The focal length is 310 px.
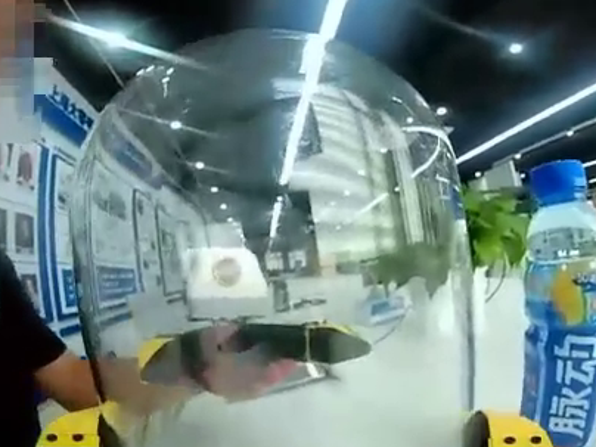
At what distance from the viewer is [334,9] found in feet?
5.900

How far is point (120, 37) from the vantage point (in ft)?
5.433

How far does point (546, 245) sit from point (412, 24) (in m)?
2.861

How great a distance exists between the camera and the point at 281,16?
6.953 ft

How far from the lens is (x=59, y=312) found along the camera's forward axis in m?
1.460

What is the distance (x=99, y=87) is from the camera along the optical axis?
2260 millimetres

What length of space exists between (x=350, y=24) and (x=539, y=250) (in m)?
2.767

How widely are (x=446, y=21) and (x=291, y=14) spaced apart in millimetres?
1324

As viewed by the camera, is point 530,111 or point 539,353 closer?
point 539,353

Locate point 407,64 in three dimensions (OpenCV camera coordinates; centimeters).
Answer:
(109.5, -164.4, 275.3)

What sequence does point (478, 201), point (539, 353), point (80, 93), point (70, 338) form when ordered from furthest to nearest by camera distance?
point (80, 93), point (70, 338), point (478, 201), point (539, 353)

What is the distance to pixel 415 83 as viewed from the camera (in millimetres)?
3034

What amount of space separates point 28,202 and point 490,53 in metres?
3.913

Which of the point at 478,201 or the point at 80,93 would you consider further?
the point at 80,93

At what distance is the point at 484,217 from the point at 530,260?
1.239 feet

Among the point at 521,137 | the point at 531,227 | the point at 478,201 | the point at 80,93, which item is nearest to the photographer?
the point at 531,227

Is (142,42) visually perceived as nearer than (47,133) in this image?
No

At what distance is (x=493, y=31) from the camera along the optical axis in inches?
81.19

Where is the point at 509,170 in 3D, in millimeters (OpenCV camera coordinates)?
(3093, -882, 3824)

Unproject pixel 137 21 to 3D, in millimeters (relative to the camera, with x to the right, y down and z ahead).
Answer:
(-1234, -1654, 1867)

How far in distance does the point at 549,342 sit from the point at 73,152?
8.569ft

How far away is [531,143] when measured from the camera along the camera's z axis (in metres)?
3.747

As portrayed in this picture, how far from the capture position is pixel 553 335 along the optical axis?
12.6 cm
